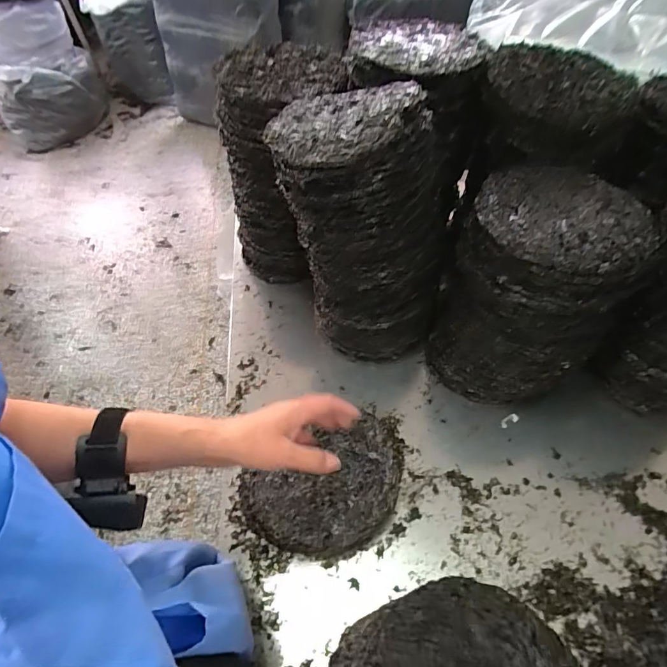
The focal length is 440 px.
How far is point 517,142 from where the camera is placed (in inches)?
23.91

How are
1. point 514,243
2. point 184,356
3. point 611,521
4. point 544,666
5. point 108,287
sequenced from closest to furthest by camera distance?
point 544,666 < point 514,243 < point 611,521 < point 184,356 < point 108,287

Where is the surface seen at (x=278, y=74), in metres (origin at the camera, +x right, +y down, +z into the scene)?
(-0.084, -0.396, 0.663)

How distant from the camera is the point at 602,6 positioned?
115.8cm

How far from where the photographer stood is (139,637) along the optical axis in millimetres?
216

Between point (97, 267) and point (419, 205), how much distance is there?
2.18 m

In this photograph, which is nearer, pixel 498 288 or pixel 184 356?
pixel 498 288

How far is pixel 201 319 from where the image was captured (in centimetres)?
192.1

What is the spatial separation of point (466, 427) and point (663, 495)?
258 millimetres

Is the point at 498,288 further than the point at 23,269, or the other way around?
the point at 23,269

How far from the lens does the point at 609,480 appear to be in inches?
23.58

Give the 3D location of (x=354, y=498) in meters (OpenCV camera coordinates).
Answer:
(0.027, 0.212, 0.565)

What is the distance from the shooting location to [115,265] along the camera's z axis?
228.4 centimetres

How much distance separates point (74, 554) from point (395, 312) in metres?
0.52

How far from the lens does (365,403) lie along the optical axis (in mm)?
695

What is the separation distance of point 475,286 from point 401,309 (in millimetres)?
139

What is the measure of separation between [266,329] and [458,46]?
545mm

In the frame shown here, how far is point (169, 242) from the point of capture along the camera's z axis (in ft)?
7.97

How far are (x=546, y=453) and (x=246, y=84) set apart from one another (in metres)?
0.71

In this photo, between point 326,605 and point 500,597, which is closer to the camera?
point 500,597

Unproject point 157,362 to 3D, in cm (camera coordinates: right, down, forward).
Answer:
(-72.4, 11.8, 179.5)

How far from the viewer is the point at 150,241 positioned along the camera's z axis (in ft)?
7.98

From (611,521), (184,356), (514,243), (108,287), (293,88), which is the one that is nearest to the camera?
(514,243)
